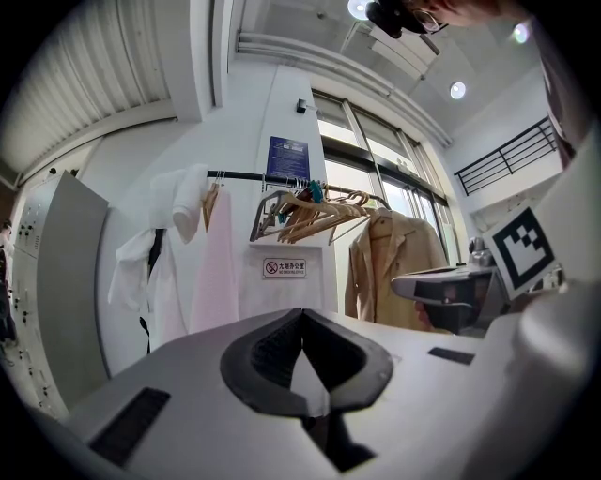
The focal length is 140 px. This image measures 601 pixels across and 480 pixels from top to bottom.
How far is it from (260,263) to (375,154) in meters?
2.183

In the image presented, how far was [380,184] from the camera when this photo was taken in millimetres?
1591

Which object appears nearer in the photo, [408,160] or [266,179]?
[266,179]

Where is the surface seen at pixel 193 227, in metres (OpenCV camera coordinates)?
(-0.328, -0.038, 0.377)

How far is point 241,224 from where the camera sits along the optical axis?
761 mm

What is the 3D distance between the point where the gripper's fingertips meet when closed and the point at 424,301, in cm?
13.3

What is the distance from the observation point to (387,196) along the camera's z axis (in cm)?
178.3

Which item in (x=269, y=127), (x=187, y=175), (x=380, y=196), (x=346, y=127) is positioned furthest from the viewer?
(x=346, y=127)

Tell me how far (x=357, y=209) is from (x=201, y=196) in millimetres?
485

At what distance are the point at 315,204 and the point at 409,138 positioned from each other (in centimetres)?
465.3

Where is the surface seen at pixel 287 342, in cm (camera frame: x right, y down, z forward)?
(-0.8, 7.0, 8.3)

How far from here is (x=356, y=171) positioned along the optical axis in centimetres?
173.4

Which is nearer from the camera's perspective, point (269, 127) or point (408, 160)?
point (269, 127)

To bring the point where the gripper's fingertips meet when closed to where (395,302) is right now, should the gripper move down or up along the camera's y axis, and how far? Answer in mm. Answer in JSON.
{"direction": "down", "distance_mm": 202}

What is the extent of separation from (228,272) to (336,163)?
6.121 ft

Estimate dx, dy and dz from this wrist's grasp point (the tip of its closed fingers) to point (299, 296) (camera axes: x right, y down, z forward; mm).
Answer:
(-15, 268, 651)

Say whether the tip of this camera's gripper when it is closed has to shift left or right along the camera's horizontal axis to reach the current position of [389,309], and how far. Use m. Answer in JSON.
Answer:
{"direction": "right", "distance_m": 0.359}

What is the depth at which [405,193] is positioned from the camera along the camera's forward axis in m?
1.974

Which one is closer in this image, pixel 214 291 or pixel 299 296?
pixel 214 291

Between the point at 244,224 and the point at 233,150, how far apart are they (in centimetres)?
58.6

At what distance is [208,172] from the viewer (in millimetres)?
445

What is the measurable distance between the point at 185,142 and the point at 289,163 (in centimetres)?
84.3

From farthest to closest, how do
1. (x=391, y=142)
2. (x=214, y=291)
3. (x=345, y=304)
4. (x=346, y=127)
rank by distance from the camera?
(x=391, y=142) > (x=346, y=127) > (x=345, y=304) > (x=214, y=291)

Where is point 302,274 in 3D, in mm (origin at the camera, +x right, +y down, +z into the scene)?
(14, 201, 801)

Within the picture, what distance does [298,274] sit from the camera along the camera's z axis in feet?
2.605

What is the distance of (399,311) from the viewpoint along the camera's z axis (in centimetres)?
46.0

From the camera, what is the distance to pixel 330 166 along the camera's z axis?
1606 mm
